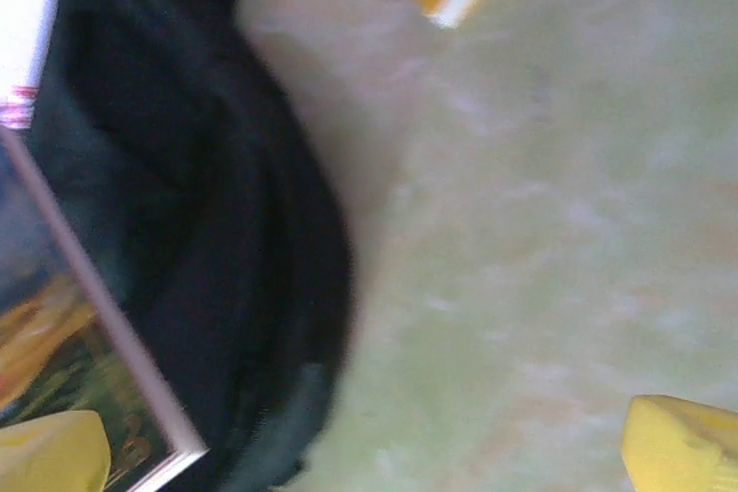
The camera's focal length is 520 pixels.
**Question:** A card covers exactly one half of the image, left or right. Which half must it be if the part of the bag near 216,264 is showing? Answer in JSON.
**Answer:** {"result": "right"}

**Question:** If the photo were mistakenly rotated 180 degrees and then flipped top-to-bottom, which side of centre would the bag near 216,264 be on, left or right? Answer in JSON.
**Answer:** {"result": "right"}

**Question:** If the book near 16,344 were moved farther out on its current side of the gripper, which way would it go in the image, left or right? Answer in JSON.
**Answer:** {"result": "left"}

**Question:** Would pulling the book near 16,344 to the left bring it closer to the centre of the photo? Answer in JSON.
**Answer:** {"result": "no"}

